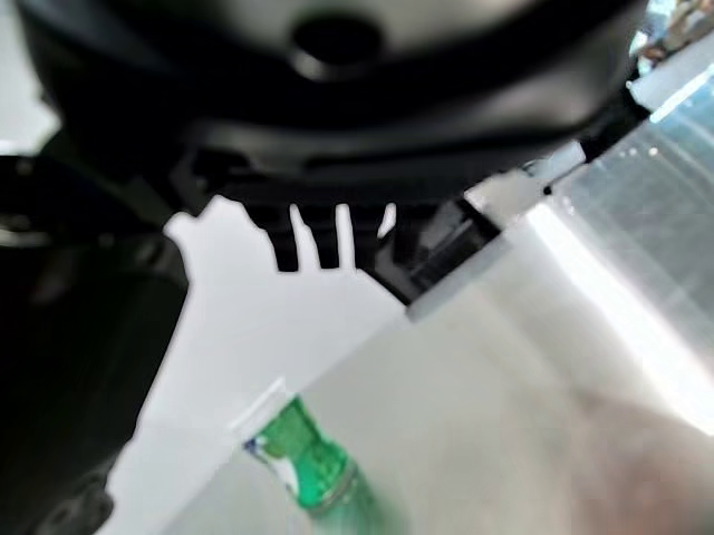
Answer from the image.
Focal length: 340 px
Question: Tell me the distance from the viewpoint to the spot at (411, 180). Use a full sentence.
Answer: The photo places the spot at (411, 180) at a depth of 2.5 inches.

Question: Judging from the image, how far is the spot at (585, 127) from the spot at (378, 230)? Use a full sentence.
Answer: distance from the spot at (585, 127) to the spot at (378, 230) is roughly 2.3 inches

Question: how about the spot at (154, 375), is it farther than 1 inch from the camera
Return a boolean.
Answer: true

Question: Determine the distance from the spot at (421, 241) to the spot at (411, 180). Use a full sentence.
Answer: Measured in 3D, the distance from the spot at (421, 241) to the spot at (411, 180) is 1.8 inches.

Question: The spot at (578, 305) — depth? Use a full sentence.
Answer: Looking through the camera, the spot at (578, 305) is about 8.7 inches away.

